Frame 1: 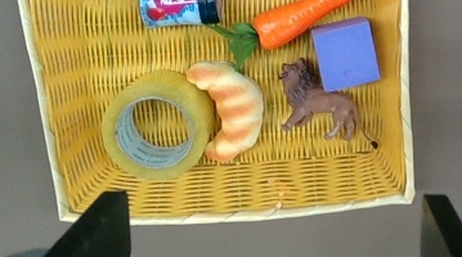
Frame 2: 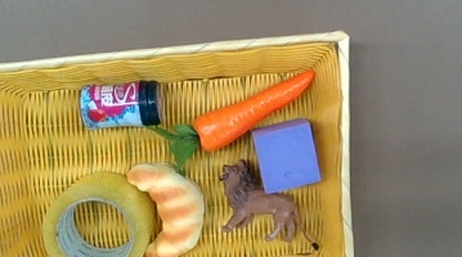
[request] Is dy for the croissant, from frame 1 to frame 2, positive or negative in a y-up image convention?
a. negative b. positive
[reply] a
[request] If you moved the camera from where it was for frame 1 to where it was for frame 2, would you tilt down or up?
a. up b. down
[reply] a
